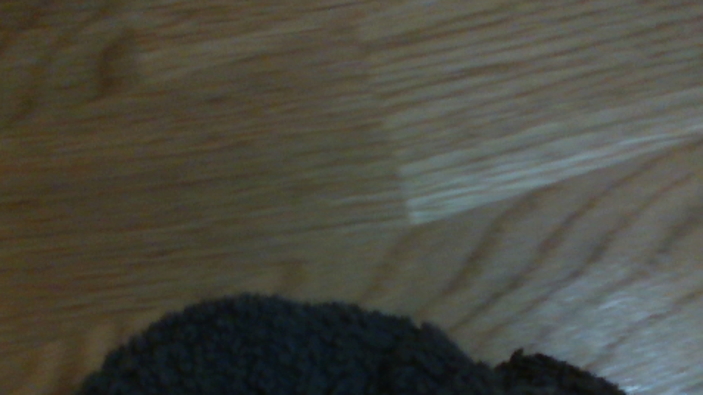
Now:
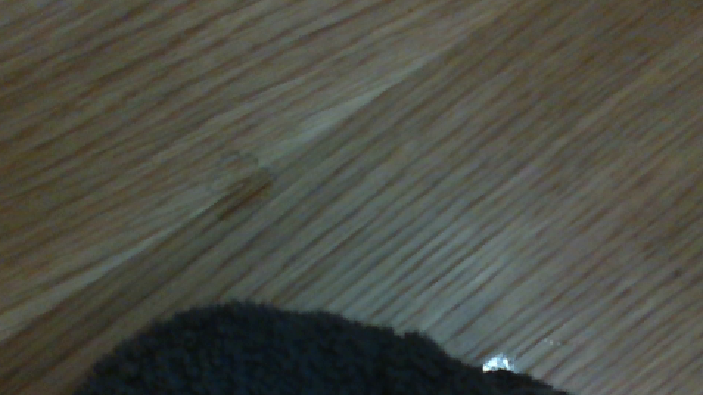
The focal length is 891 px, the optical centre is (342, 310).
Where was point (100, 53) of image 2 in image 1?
out of view
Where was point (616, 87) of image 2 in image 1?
out of view
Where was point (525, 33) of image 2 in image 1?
out of view
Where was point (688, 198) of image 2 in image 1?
out of view
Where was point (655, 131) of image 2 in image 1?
out of view
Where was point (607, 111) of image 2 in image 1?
out of view
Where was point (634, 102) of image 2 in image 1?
out of view
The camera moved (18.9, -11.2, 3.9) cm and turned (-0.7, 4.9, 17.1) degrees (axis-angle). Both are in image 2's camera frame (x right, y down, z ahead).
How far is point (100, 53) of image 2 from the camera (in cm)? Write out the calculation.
Match in image 1: out of view, so can't triangulate
Depth by eye ≈ 19.5 cm
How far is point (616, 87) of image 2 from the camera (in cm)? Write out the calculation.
Match in image 1: out of view, so can't triangulate
Depth by eye ≈ 20.7 cm
